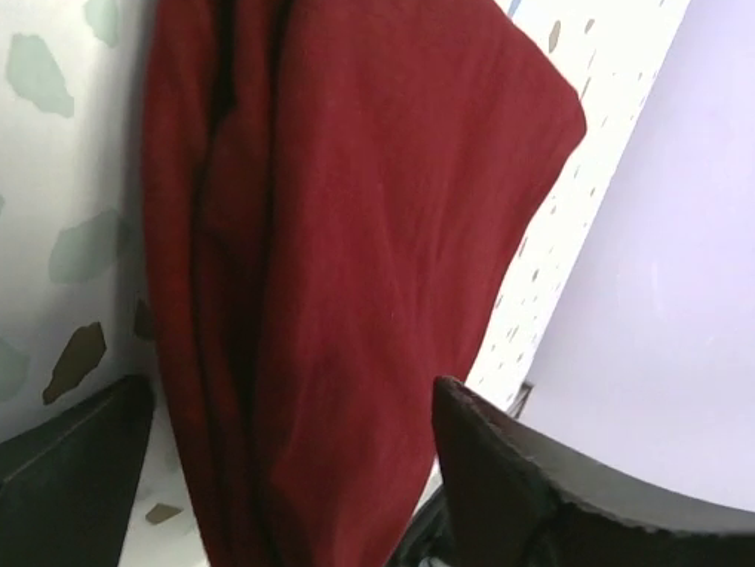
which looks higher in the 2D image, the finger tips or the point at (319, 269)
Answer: the point at (319, 269)
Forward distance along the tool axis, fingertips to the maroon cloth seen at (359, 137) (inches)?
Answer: 1.9
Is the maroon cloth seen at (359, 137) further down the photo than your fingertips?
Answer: no
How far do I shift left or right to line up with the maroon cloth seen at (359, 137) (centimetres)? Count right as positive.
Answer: 1.8
